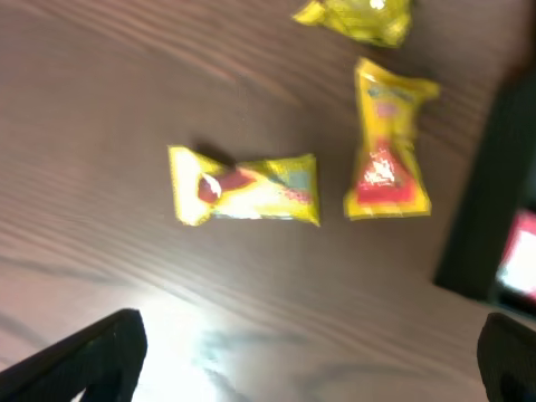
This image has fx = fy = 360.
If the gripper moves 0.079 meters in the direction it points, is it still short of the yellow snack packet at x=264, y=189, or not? yep
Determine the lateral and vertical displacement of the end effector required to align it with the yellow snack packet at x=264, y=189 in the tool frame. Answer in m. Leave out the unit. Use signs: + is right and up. (-0.033, -0.038)
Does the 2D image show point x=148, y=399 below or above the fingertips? below
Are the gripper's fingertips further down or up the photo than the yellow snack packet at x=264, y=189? down
